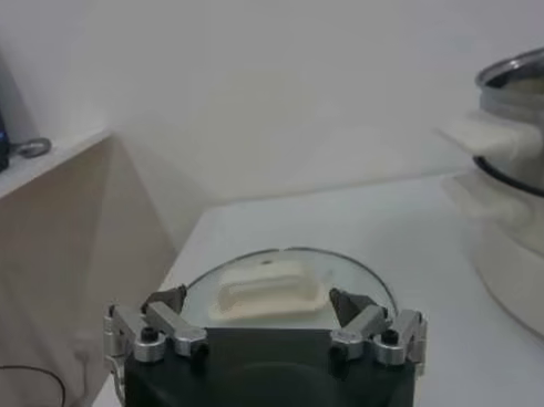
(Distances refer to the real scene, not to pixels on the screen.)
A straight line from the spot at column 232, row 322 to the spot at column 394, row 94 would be 19 in long.
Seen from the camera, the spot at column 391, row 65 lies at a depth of 25 in.
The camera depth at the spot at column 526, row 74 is 16 in.
